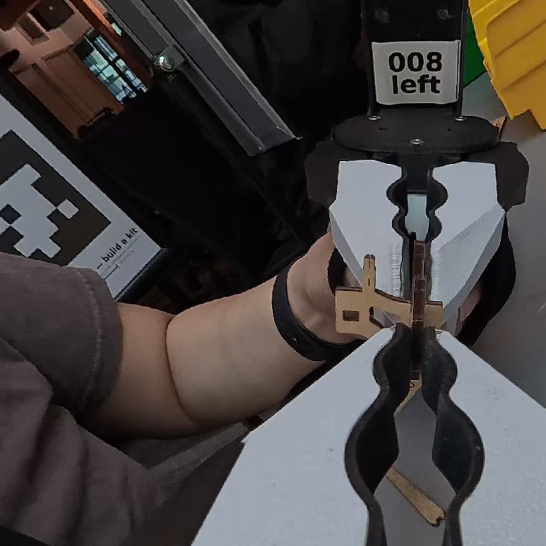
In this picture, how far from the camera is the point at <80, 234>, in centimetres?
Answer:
about 89.0cm
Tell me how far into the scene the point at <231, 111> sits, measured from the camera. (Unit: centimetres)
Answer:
about 85.2cm
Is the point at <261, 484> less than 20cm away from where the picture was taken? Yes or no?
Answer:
yes
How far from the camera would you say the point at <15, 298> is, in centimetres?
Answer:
about 42.4cm
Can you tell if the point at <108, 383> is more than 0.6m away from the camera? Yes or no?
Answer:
no
